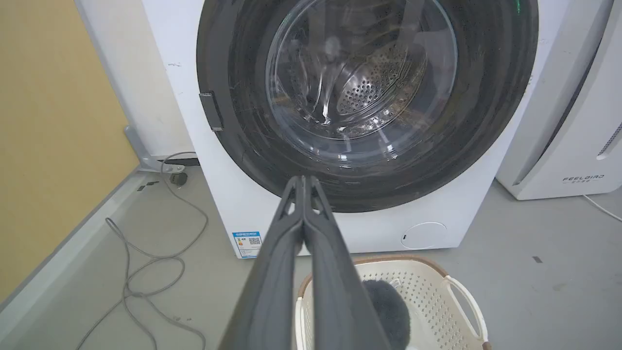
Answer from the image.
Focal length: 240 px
What's the camera depth reading for the spot at pixel (529, 148)? Tell me briefly.
=> About 70.1 centimeters from the camera.
Judging by depth only, is the spot at pixel (451, 77) nearer to the viewer than the spot at pixel (202, 277)?
=> Yes
Depth to the spot at pixel (229, 157), please. Tell me briefly.
=> 45.1 centimeters or so.
how far the spot at pixel (415, 181) from the spot at pixel (451, 77)
Tell me briefly.
=> 18.6 centimeters or so.
